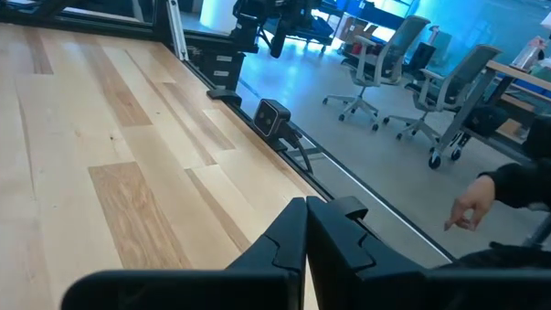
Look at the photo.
Give me the depth of the point at (68,7).
[A] 1098mm [B] 624mm

[B] 624mm

What's the camera depth reading for the point at (427,173)?
[A] 1134mm [B] 1678mm [C] 766mm [D] 2484mm

[D] 2484mm

How far from the camera would you say the point at (302,207) is?
[A] 203mm [B] 95mm [C] 44mm

[B] 95mm

What's the depth of the point at (138,197) in this frame?
[A] 552mm [B] 1072mm [C] 2079mm [D] 285mm

[D] 285mm

Camera-to-point at (536,63) range?
[A] 10541mm [B] 3683mm [C] 2177mm [D] 6230mm

[C] 2177mm

Depth estimate for the point at (82,99), please.
[A] 204mm [B] 286mm [C] 401mm

[C] 401mm

What's the range from the camera to the point at (288,93)?
[A] 1580mm [B] 3174mm

[B] 3174mm

